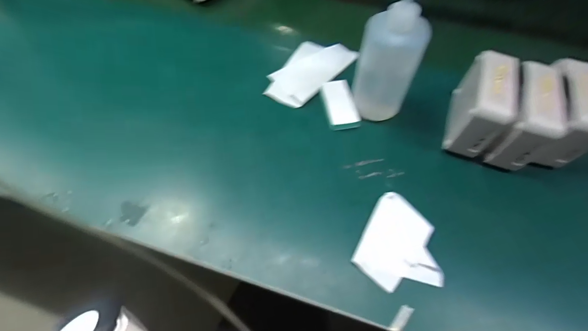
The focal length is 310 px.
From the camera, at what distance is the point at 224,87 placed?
0.733m

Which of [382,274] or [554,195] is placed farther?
[554,195]

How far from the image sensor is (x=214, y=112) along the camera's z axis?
0.735 meters

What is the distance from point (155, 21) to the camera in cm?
67.8

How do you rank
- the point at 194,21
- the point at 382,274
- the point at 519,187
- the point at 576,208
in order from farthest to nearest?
the point at 194,21, the point at 519,187, the point at 576,208, the point at 382,274

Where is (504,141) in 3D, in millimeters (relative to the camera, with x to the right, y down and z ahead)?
(272, -31, 397)

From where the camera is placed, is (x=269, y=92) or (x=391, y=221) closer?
(x=391, y=221)

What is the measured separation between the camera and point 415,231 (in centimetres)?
38.3

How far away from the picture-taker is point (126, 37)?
66.3cm

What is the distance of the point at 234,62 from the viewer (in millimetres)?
726

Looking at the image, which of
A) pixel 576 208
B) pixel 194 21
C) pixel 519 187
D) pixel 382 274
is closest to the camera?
pixel 382 274

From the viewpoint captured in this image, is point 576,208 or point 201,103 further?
point 201,103

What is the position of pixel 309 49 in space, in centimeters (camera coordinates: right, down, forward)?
(2.8, -20.9, 55.4)

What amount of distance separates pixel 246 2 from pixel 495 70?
0.535m

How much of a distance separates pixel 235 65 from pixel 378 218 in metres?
0.518

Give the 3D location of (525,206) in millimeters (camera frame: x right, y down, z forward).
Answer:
(348, 61, 462)

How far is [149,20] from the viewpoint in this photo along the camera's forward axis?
676 mm

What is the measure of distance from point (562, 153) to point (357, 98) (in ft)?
0.899

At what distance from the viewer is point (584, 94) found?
14.88 inches

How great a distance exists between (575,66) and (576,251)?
0.251 m

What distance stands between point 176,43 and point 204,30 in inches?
2.78

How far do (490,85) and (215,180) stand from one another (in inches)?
23.01

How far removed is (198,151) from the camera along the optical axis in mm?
741
